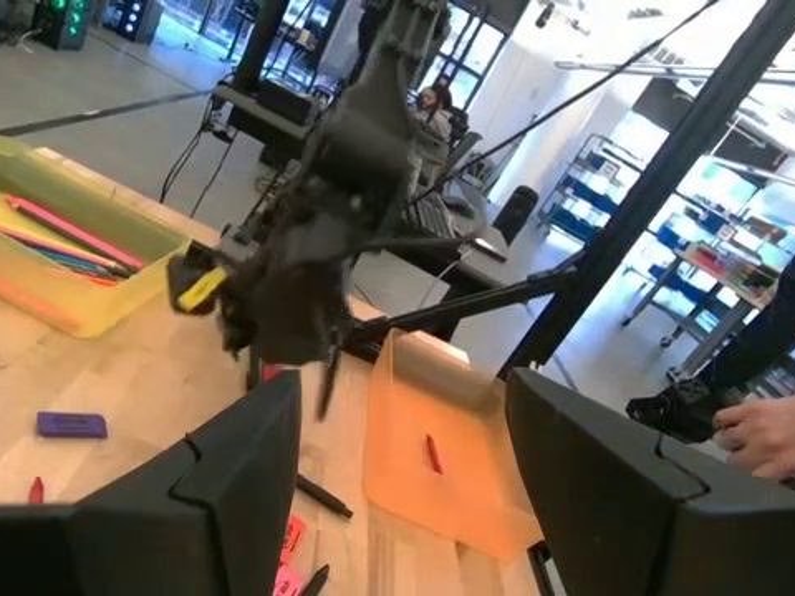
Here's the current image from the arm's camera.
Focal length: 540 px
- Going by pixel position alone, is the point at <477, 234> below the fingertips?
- no
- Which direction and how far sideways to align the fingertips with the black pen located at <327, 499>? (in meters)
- left 0.039 m
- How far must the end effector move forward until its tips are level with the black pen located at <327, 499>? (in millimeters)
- about 285 mm
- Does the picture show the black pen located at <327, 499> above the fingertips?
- no
